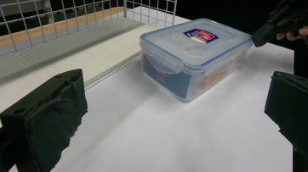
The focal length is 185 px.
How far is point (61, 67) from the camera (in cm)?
29.5
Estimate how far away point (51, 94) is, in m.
0.07
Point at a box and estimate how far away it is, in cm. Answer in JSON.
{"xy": [195, 56], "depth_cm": 25.9}
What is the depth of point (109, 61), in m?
0.33
